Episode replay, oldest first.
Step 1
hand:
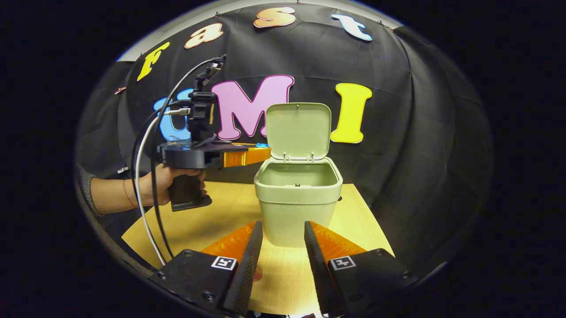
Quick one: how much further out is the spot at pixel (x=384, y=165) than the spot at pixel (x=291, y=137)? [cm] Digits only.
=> 19.8
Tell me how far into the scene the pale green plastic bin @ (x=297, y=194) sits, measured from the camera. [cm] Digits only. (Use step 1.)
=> 26.8
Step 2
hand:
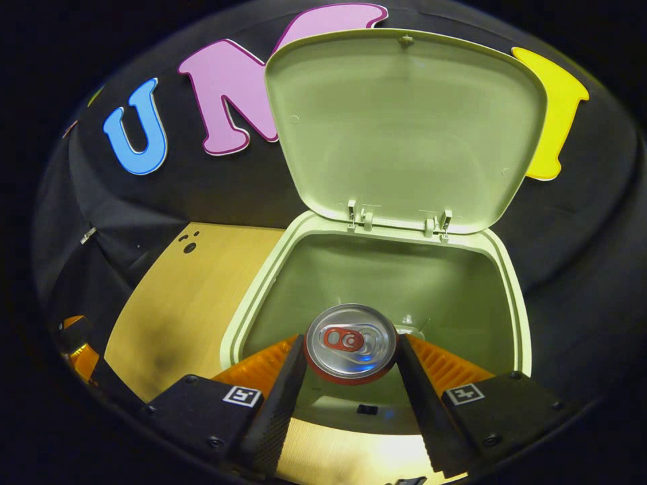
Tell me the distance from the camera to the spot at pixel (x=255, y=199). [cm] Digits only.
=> 49.0
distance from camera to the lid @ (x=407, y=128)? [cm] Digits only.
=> 11.8
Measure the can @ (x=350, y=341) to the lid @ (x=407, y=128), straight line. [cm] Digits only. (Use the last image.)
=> 16.0
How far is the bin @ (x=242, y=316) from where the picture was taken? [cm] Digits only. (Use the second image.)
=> 13.5
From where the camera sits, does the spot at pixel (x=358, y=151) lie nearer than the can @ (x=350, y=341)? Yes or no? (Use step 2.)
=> no
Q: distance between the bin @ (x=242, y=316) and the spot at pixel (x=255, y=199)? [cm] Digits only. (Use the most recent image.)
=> 40.9
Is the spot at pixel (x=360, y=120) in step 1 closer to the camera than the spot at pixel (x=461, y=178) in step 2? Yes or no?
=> no
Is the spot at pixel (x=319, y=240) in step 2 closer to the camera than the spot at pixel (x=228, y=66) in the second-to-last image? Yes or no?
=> yes
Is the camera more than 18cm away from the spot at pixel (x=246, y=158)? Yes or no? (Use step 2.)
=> yes
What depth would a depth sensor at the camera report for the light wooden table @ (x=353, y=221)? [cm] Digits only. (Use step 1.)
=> 47.2
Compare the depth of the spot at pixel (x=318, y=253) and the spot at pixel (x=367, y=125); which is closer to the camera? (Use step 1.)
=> spot at pixel (x=318, y=253)
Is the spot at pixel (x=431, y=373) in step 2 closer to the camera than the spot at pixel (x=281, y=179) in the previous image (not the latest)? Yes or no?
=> yes
